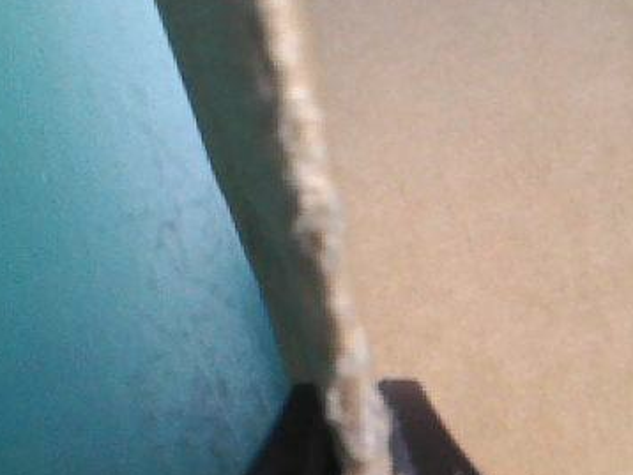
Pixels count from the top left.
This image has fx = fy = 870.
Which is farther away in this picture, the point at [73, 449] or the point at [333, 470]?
the point at [73, 449]
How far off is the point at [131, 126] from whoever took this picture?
309 mm
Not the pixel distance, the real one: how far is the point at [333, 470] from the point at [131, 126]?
234 mm
